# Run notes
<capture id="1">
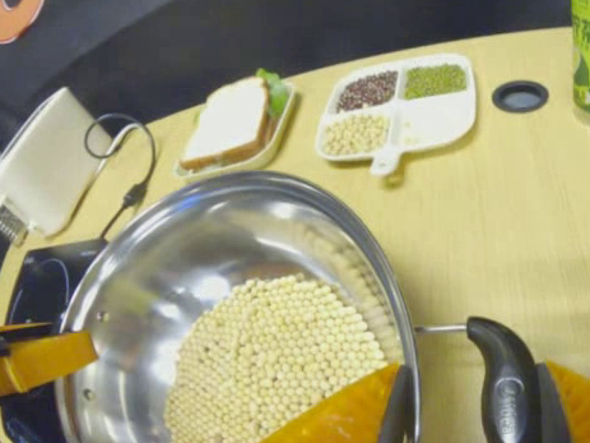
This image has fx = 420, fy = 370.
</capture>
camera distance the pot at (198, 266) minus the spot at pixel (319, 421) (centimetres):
19.3
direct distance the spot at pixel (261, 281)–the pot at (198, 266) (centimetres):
5.3
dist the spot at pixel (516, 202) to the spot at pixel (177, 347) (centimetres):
29.0
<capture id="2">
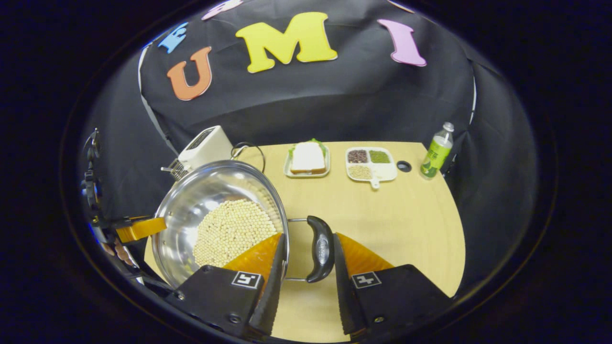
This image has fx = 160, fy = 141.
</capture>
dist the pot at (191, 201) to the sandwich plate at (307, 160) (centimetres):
36.1
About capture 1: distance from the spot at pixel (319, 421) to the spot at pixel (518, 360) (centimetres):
7.1
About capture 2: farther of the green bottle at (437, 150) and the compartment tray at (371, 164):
compartment tray
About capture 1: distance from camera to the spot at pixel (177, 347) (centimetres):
30.3
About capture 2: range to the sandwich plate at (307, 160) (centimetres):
49.0
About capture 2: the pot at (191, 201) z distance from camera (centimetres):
23.1
